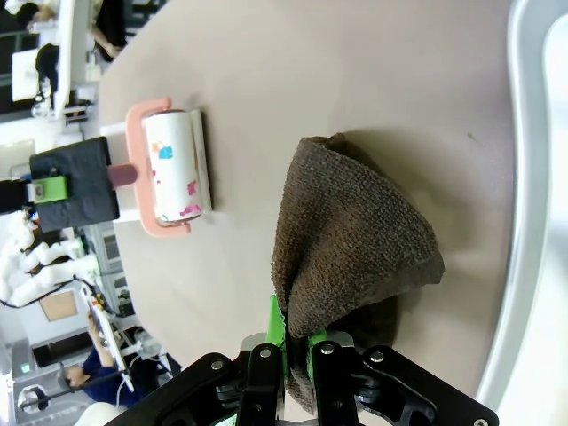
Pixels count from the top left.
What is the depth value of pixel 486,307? The camera is 6.1in from pixel 486,307.
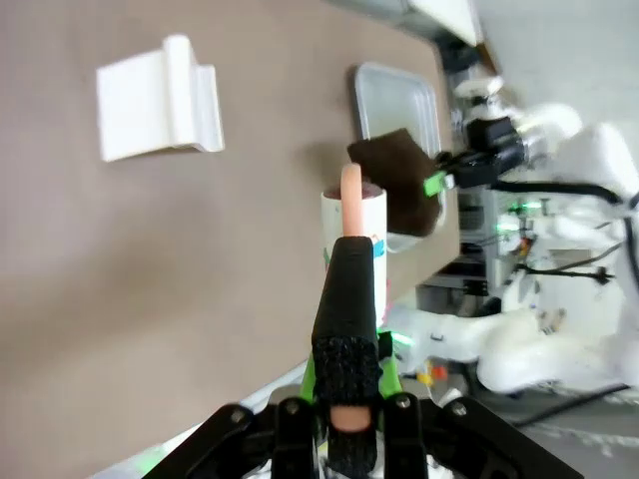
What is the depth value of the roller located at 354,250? The camera is 6.4in from the roller located at 354,250.
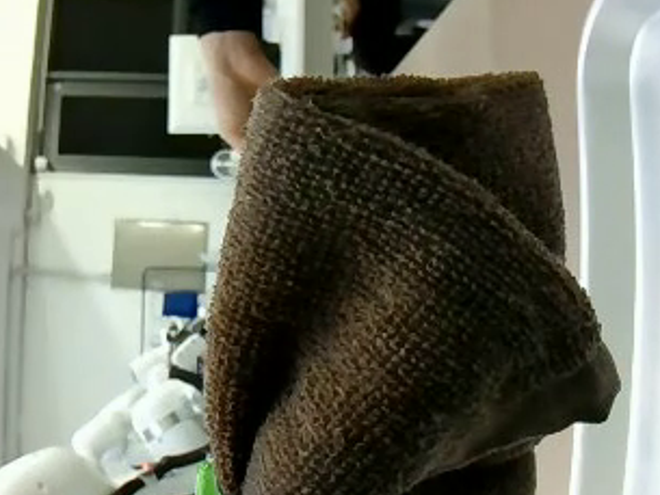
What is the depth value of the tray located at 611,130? The camera is 15.9in from the tray located at 611,130.
